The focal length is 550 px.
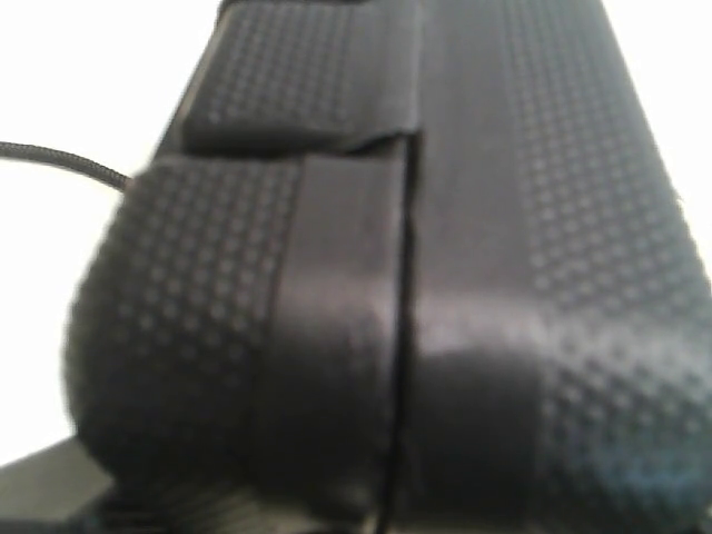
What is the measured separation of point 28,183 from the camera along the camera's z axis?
0.791 ft

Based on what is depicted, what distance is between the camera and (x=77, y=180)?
251 mm

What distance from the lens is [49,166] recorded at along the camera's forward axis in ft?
0.819

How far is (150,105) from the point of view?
295 millimetres

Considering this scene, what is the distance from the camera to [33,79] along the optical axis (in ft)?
0.892

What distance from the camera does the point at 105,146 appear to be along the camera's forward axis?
0.877 ft

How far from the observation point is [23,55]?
27.7 cm

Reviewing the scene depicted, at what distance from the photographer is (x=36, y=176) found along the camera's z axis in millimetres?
244

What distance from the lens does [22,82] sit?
0.878 feet
